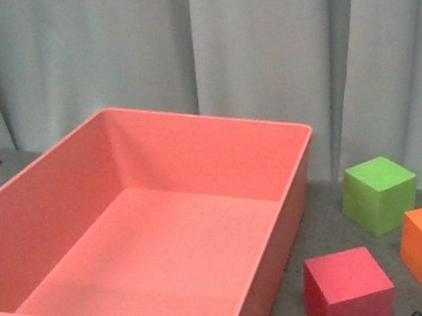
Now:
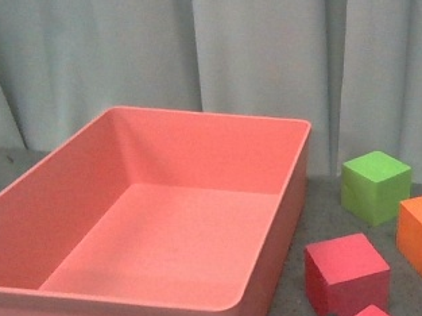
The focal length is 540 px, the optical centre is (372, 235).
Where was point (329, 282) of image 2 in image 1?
[330, 302]
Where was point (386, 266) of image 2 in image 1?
[389, 284]
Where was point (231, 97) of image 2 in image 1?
[229, 98]
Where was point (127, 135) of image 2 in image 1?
[120, 138]
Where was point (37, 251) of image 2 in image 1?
[21, 263]
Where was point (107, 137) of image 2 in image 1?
[98, 140]
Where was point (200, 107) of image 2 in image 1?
[196, 107]
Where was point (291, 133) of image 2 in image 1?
[292, 137]
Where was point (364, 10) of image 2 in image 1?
[369, 9]
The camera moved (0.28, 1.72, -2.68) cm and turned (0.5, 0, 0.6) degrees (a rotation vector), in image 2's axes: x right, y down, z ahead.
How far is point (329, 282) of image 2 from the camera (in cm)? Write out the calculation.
In image 1: (330, 302)
Lens distortion: small
Corrected for the turn = (330, 302) rotated by (-0.5, 0, -0.6) degrees = (331, 307)
Disparity in y = 307 - 282 = 25 px
Pixels from centre = 307 - 235 = 72 px
Depth = (focal length * move down - pixels from centre * move ahead) / disparity = (540 * 1.72 - 72 * (-2.68)) / 25 = (928.8 - (-192.96)) / 25 = 1121.76 / 25 = 44.9 cm
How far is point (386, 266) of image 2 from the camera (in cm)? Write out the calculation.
In image 1: (389, 284)
Lens distortion: small
Corrected for the turn = (389, 284) rotated by (-0.5, 0, -0.6) degrees = (390, 289)
Disparity in y = 289 - 266 = 23 px
Pixels from centre = 289 - 235 = 54 px
Depth = (focal length * move down - pixels from centre * move ahead) / disparity = (540 * 1.72 - 54 * (-2.68)) / 23 = (928.8 - (-144.72)) / 23 = 1073.52 / 23 = 46.7 cm
